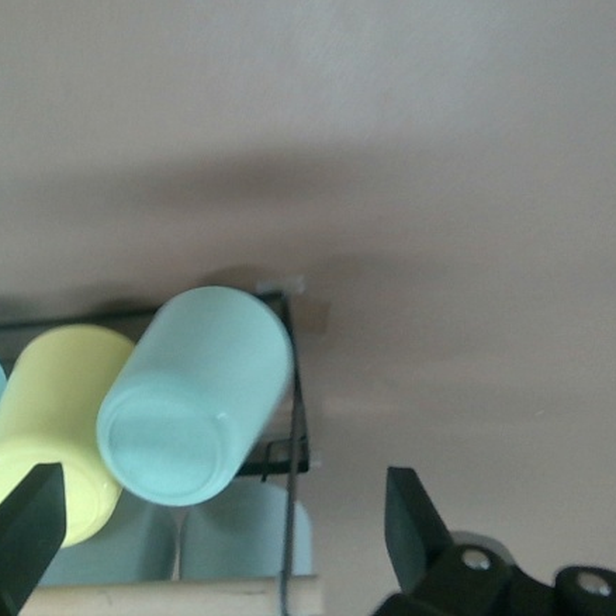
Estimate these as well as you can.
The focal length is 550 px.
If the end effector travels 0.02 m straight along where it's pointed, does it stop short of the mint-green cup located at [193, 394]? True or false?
True.
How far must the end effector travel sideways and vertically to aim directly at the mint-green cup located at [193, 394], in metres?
Left: 0.016 m, up: 0.014 m.
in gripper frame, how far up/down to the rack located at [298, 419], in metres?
Down: 0.055 m.
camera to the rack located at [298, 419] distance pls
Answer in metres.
0.361 m.
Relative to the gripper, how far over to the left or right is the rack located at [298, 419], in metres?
Right: 0.034 m.
